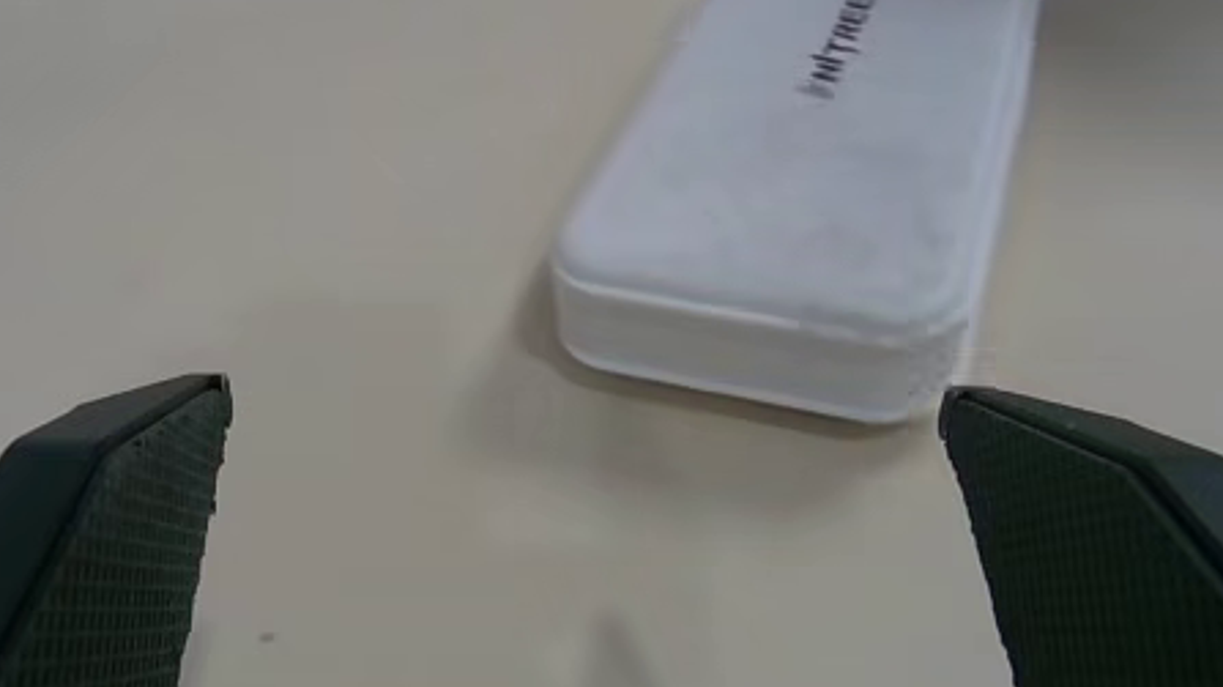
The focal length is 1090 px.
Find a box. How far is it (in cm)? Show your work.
Pixel: (811, 168)
Opposite edges: (638, 106), (1008, 181)
Apparent size = sqrt((1008 - 638)**2 + (181 - 106)**2) = 378 px
Actual size ~ 7.4 cm
Distance = focal length * actual size / apparent size = 1090 * 7.4 / 378 = 21.3 cm
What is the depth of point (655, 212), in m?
0.20
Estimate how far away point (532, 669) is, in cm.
17.3
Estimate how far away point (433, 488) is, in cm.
20.2
